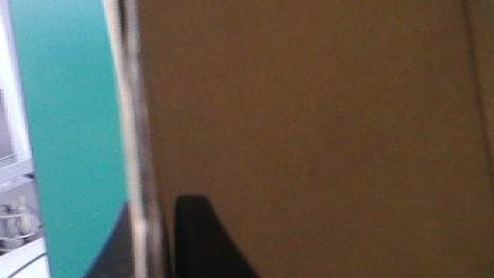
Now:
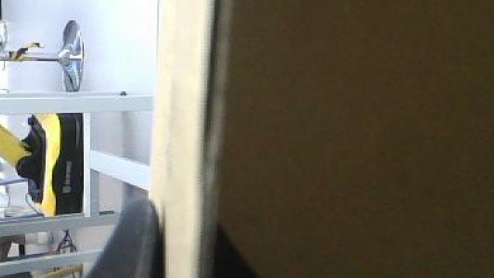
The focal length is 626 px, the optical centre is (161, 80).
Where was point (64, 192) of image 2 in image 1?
out of view
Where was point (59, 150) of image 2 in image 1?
out of view
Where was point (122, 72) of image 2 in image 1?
out of view
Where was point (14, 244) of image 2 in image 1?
out of view
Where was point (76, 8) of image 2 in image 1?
out of view
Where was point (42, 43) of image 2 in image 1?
out of view
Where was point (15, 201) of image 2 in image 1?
out of view
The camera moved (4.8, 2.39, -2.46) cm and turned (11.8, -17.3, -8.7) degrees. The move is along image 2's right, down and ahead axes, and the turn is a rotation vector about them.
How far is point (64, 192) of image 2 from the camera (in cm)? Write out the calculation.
In image 1: out of view, so can't triangulate
Depth ≈ 348.2 cm
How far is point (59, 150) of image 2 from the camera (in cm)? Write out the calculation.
In image 1: out of view, so can't triangulate
Depth ≈ 344.1 cm
